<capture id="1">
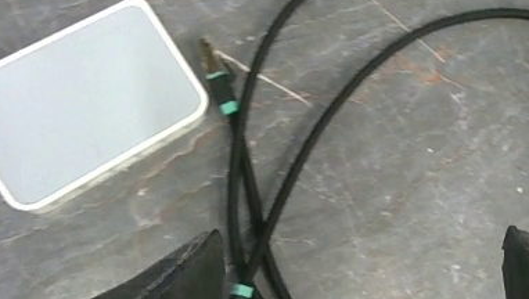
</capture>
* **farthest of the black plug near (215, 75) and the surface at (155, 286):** the black plug near (215, 75)
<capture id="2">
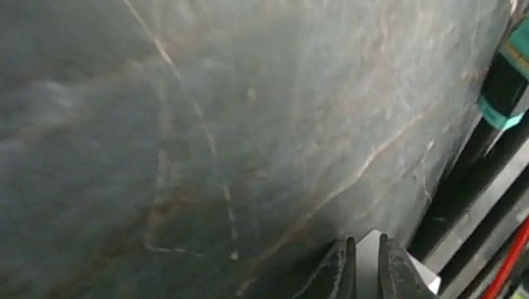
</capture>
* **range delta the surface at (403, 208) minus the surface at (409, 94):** 4.8 centimetres
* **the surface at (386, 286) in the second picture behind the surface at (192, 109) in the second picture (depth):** 2.6 centimetres
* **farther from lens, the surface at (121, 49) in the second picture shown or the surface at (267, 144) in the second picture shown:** the surface at (267, 144) in the second picture shown
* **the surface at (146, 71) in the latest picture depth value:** 6.7 centimetres
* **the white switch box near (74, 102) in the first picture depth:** 30.8 centimetres
